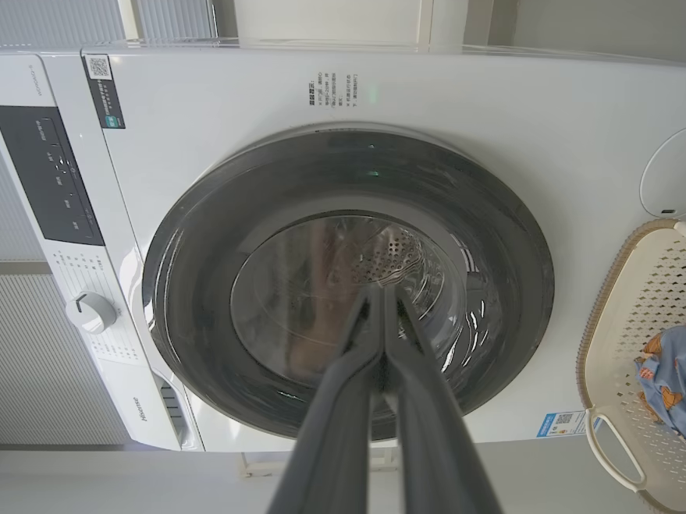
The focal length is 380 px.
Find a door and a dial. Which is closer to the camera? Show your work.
Door: pixel (184, 295), depth: about 40.9 cm
Dial: pixel (90, 313), depth: about 45.4 cm
Comparison: 40.9 < 45.4
Answer: door
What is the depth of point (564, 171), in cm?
39.9
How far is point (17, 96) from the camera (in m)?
0.345
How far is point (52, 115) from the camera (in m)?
0.352
